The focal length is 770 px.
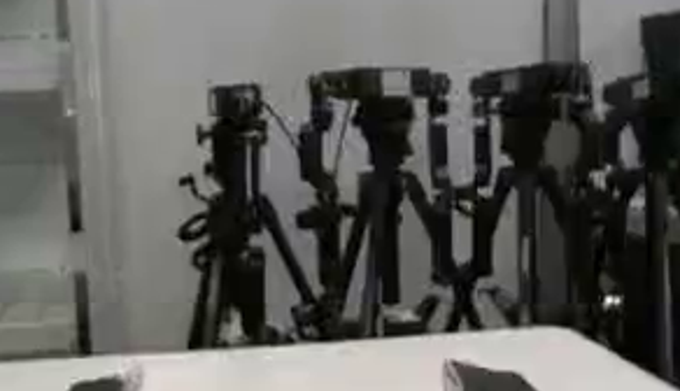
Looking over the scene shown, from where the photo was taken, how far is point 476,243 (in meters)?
1.503

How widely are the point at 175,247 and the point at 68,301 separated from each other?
460 mm

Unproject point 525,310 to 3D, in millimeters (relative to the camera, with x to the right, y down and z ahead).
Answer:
(306, 194, 1313)

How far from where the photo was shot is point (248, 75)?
1696 mm

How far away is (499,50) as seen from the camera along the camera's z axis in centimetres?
186.9

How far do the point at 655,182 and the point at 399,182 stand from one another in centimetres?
48.5

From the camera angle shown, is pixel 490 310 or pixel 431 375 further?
pixel 490 310

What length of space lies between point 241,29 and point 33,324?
2.848ft

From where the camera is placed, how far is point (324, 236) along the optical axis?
4.166ft

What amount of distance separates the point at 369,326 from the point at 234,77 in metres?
0.679

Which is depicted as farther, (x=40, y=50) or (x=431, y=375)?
(x=40, y=50)

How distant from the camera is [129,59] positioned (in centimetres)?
160.6

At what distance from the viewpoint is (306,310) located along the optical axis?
4.135 ft

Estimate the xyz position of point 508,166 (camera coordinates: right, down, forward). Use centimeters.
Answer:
(30.5, -5.2, 144.4)

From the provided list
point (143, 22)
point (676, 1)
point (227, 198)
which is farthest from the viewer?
point (676, 1)

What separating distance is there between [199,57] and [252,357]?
1.090 m

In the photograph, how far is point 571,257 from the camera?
53.22 inches

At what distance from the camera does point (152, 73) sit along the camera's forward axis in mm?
1625

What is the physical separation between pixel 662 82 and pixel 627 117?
0.084 m

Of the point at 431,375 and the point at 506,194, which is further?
the point at 506,194

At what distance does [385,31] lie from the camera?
1.789m

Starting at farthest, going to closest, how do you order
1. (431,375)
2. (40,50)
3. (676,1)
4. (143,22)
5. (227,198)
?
(676,1), (143,22), (40,50), (227,198), (431,375)

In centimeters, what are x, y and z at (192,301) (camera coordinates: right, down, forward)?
(-32.5, 23.1, 165.6)
